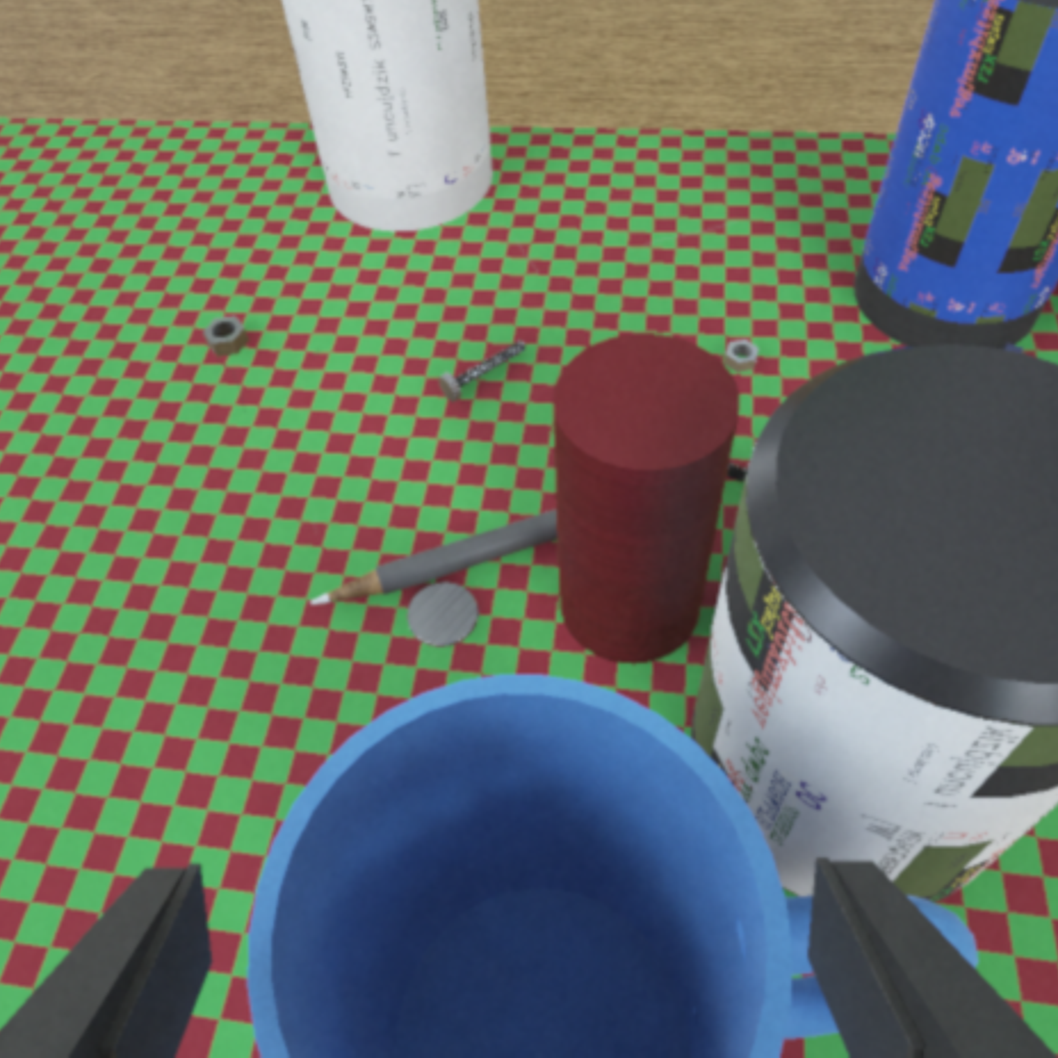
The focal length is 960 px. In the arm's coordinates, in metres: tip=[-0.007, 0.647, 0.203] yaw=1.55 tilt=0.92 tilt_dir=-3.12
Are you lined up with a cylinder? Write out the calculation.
Cylinder: pixel (639, 489)
Spot straight below the gripper: (541, 1050)
Error right in the image ≈ 0.025 m
Error up in the image ≈ 0.092 m
Image right, in the arm's axes = (cos(yaw), sin(yaw)) = (cos(1.55), sin(1.55)) = (0.021, 1.000)
Image up, in the arm's axes = (-sin(yaw), cos(yaw)) = (-1.000, 0.021)
Move = error right × image right + error up × image up = 0.025 × (0.021, 1.000) + 0.092 × (-1.000, 0.021) = (-0.091, 0.027) m
New position = tip + move = (-0.007, 0.647) + (-0.091, 0.027) = (-0.098, 0.674) m
Length of the move = √((-0.091)² + 0.027²) = 0.095 m
Lined up (within 0.02 m)? 0.095 ≥ 0.02, so no
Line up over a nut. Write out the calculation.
Nut: pixel (742, 350)
Spot straight below the gripper: (541, 1050)
Error right in the image ≈ 0.073 m
Error up in the image ≈ 0.206 m
Image right, in the arm's axes = (cos(yaw), sin(yaw)) = (cos(1.55), sin(1.55)) = (0.021, 1.000)
Image up, in the arm's axes = (-sin(yaw), cos(yaw)) = (-1.000, 0.021)
Move = error right × image right + error up × image up = 0.073 × (0.021, 1.000) + 0.206 × (-1.000, 0.021) = (-0.204, 0.077) m
New position = tip + move = (-0.007, 0.647) + (-0.204, 0.077) = (-0.211, 0.724) m
Length of the move = √((-0.204)² + 0.077²) = 0.218 m
Already lined up (within 0.02 m)? 0.218 ≥ 0.02, so no
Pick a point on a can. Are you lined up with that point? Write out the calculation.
Can: pixel (949, 607)
Spot straight below the gripper: (541, 1050)
Error right in the image ≈ 0.064 m
Error up in the image ≈ 0.042 m
Image right, in the arm's axes = (cos(yaw), sin(yaw)) = (cos(1.55), sin(1.55)) = (0.021, 1.000)
Image up, in the arm's axes = (-sin(yaw), cos(yaw)) = (-1.000, 0.021)
Move = error right × image right + error up × image up = 0.064 × (0.021, 1.000) + 0.042 × (-1.000, 0.021) = (-0.041, 0.065) m
New position = tip + move = (-0.007, 0.647) + (-0.041, 0.065) = (-0.048, 0.712) m
Length of the move = √((-0.041)² + 0.065²) = 0.077 m
Lined up (within 0.02 m)? 0.077 ≥ 0.02, so no
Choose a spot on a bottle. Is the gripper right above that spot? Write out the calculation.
Bottle: pixel (1013, 140)
Spot straight below the gripper: (541, 1050)
Error right in the image ≈ 0.134 m
Error up in the image ≈ 0.202 m
Image right, in the arm's axes = (cos(yaw), sin(yaw)) = (cos(1.55), sin(1.55)) = (0.021, 1.000)
Image up, in the arm's axes = (-sin(yaw), cos(yaw)) = (-1.000, 0.021)
Move = error right × image right + error up × image up = 0.134 × (0.021, 1.000) + 0.202 × (-1.000, 0.021) = (-0.199, 0.138) m
New position = tip + move = (-0.007, 0.647) + (-0.199, 0.138) = (-0.206, 0.785) m
Length of the move = √((-0.199)² + 0.138²) = 0.242 m
Lined up (within 0.02 m)? 0.242 ≥ 0.02, so no
